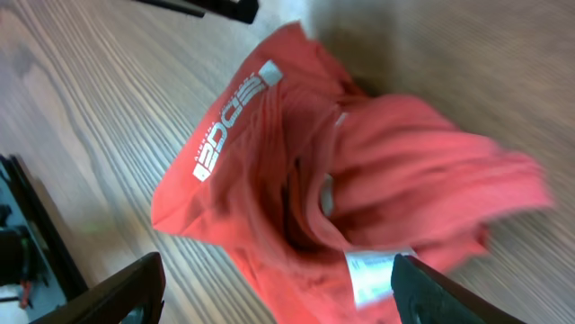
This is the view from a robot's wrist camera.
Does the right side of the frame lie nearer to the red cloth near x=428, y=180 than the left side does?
yes
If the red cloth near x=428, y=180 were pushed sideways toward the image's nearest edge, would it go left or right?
right
